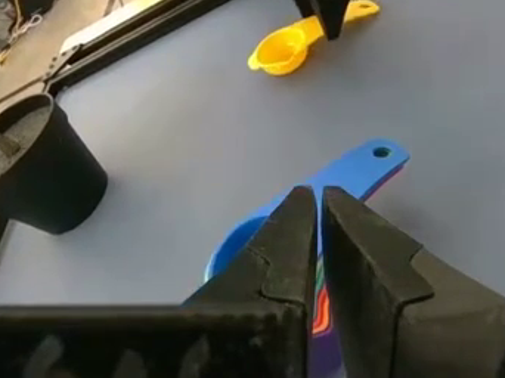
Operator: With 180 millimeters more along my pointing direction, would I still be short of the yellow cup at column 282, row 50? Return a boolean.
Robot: True
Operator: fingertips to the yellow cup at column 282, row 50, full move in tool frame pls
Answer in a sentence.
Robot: It's 3 millimeters left, 38 millimeters down and 366 millimeters forward in the gripper's frame.
